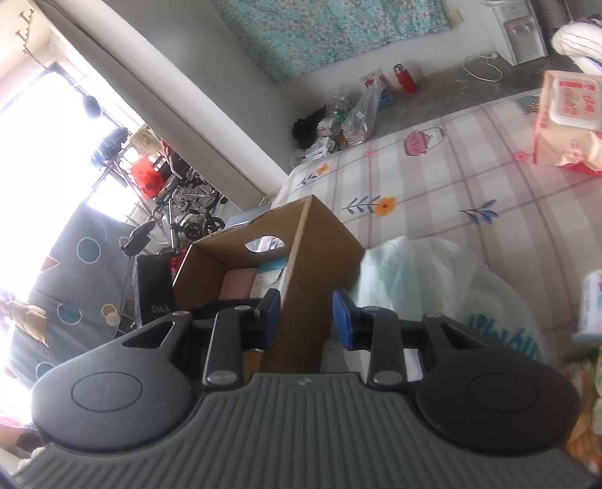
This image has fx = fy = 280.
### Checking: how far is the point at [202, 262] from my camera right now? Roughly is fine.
about 48 cm

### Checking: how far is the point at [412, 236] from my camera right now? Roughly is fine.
about 35 cm

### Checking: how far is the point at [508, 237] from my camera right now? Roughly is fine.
about 25 cm

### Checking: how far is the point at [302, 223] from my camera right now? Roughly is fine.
about 31 cm

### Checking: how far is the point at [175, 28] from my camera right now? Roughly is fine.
about 119 cm

